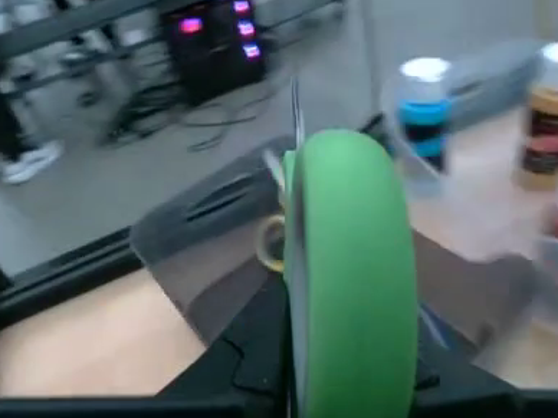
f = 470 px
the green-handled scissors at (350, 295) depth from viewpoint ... 0.2 feet.
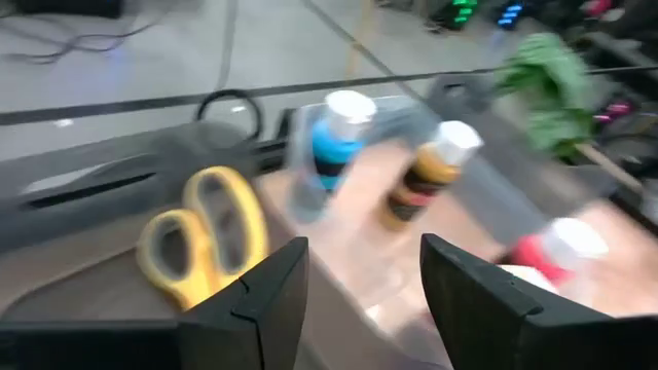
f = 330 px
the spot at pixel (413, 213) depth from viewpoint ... 0.9 feet.
